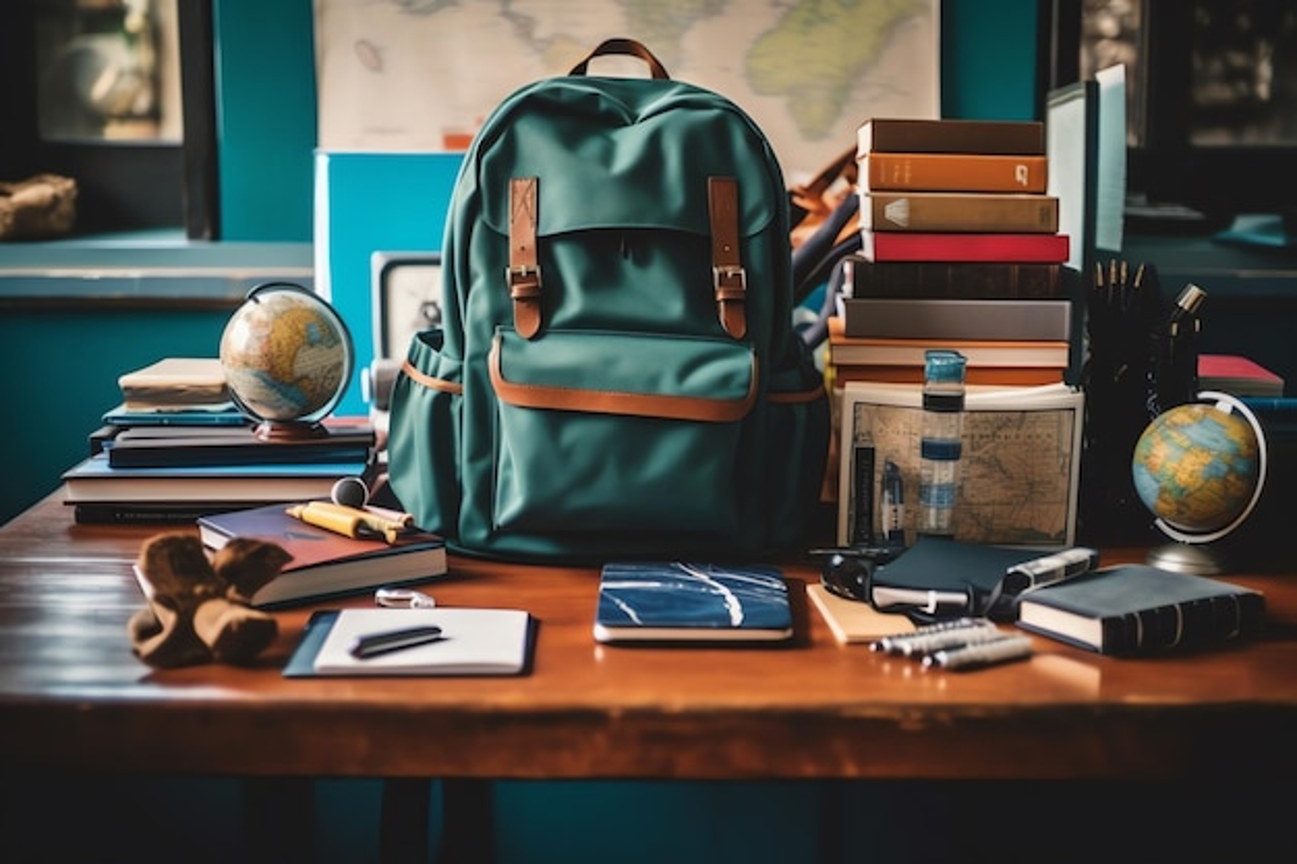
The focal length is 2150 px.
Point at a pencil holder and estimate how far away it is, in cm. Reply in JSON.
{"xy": [1130, 390], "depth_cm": 188.1}
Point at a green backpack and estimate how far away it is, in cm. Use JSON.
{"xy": [612, 334], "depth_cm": 175.6}
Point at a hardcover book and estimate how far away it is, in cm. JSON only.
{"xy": [204, 483], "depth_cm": 187.6}
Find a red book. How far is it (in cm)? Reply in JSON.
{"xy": [326, 556], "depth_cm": 168.4}
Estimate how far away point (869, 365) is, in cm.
187.7
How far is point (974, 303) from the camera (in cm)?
188.3
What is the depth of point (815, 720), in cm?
148.5
